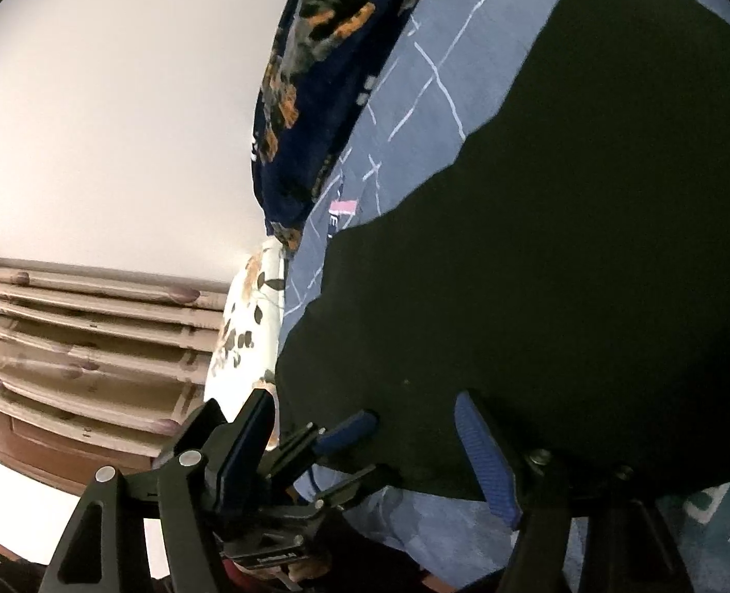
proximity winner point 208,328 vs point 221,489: Point 221,489
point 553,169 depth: 10.1 cm
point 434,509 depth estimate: 14.4 cm
